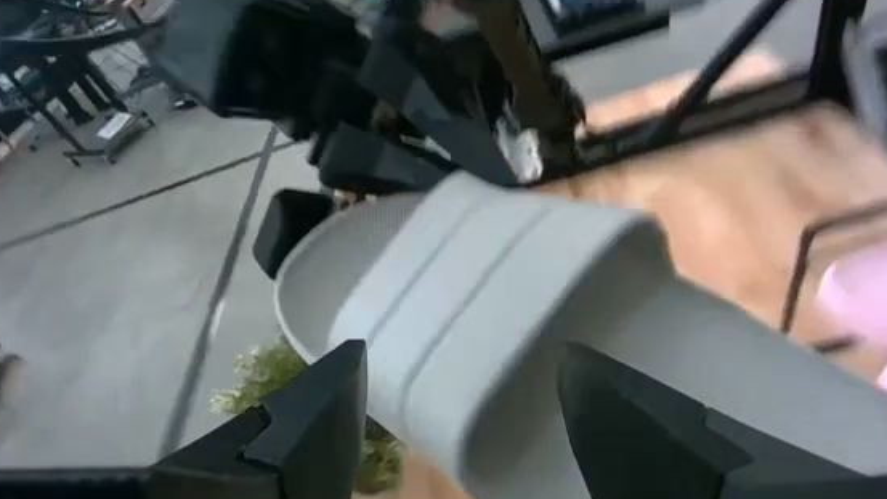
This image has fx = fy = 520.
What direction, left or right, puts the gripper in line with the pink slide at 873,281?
Right.

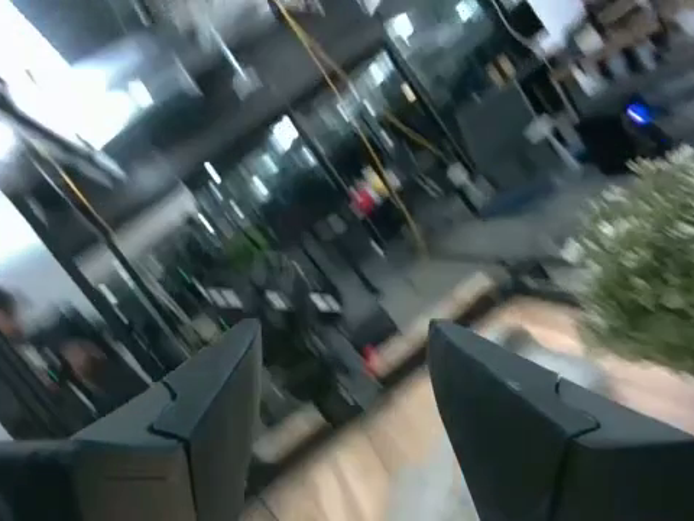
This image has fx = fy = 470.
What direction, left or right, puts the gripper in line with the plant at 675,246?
Right.

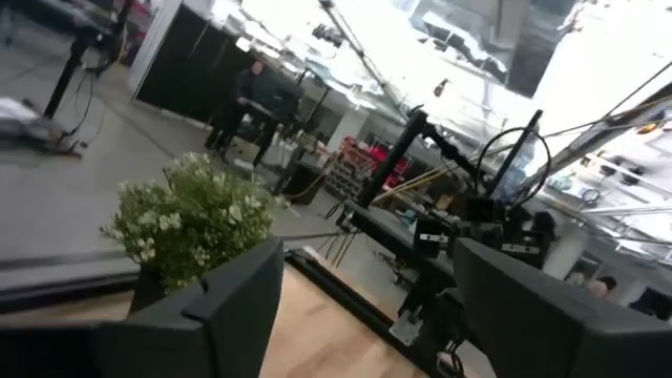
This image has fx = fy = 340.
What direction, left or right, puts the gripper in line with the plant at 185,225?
Left.

